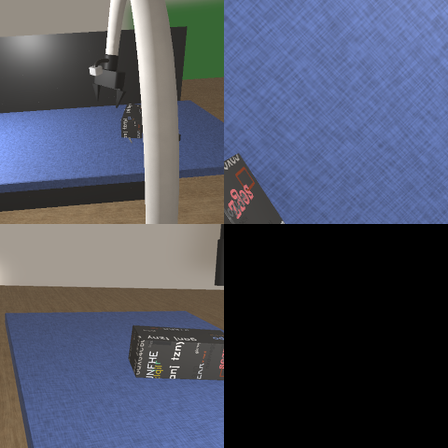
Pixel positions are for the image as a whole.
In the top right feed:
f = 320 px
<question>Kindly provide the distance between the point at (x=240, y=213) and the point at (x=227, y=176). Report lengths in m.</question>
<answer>about 0.023 m</answer>
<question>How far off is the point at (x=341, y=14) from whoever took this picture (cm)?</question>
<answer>about 21.7 cm</answer>
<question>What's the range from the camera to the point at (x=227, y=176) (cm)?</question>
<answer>about 18.1 cm</answer>
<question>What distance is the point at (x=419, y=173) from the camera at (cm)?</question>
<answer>about 22.5 cm</answer>
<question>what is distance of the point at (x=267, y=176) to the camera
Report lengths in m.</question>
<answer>about 0.221 m</answer>
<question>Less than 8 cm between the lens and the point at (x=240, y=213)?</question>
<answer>no</answer>
